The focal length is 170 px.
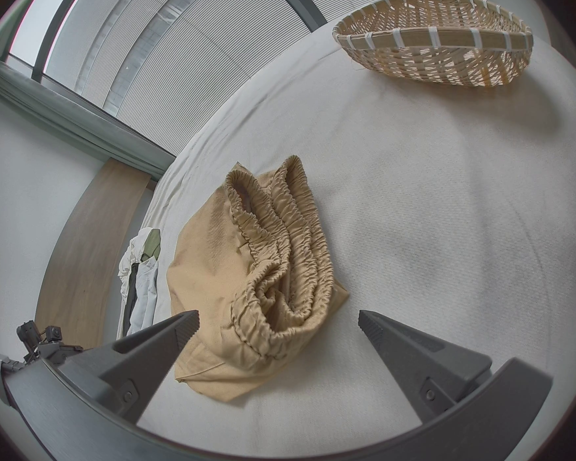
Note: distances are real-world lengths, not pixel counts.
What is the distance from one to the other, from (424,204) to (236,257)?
173 millimetres

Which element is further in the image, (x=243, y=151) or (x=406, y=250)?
(x=243, y=151)

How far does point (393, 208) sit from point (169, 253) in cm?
45.7

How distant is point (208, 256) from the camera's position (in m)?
0.194

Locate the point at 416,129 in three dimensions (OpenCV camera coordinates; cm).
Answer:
(11.6, -8.8, 11.7)

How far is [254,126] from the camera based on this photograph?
13.09 inches

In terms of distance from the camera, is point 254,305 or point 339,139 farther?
point 339,139

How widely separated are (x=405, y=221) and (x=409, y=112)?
4.64 inches

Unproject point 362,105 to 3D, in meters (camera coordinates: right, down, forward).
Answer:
(0.092, -0.151, 0.169)

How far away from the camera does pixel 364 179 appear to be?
135 millimetres

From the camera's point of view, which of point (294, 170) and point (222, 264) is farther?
point (222, 264)

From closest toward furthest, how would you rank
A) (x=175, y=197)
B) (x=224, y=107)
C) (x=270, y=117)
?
(x=270, y=117), (x=175, y=197), (x=224, y=107)

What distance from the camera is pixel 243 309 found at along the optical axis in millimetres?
86

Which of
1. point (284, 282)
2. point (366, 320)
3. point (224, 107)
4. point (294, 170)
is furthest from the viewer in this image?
point (224, 107)

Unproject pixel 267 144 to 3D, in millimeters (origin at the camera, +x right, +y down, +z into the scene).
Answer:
(-33, -144, 265)

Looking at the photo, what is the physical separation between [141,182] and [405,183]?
1.560 m

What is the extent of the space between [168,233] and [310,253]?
493 millimetres

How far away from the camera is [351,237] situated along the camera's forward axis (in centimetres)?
12.6

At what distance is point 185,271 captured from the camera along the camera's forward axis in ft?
0.668

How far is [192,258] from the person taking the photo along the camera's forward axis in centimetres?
21.2

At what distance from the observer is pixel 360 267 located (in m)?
0.114

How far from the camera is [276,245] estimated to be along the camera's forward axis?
0.414 ft
